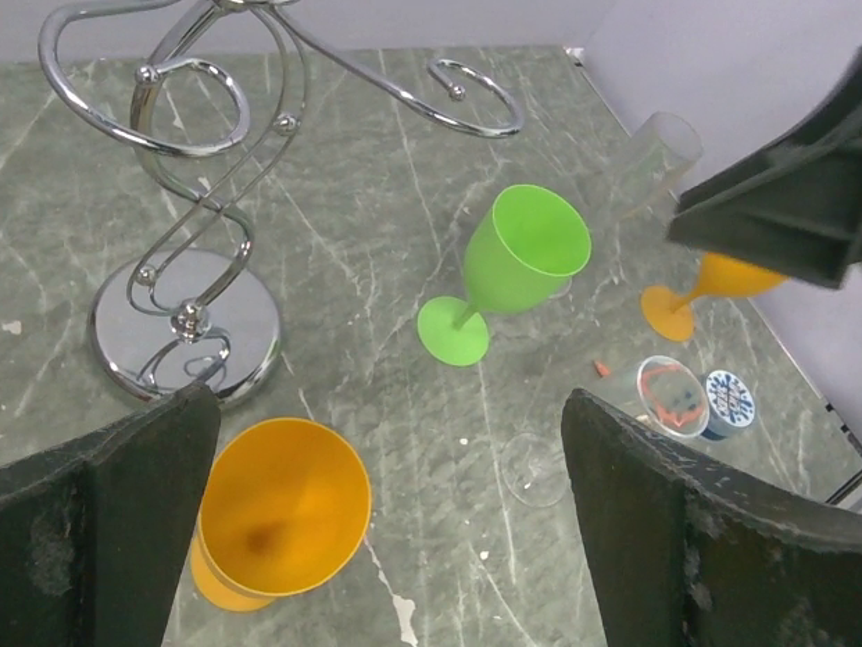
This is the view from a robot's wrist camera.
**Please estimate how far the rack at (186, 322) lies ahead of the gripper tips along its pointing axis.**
About 20.4 cm.

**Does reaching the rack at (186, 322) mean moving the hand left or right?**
I'm going with left.

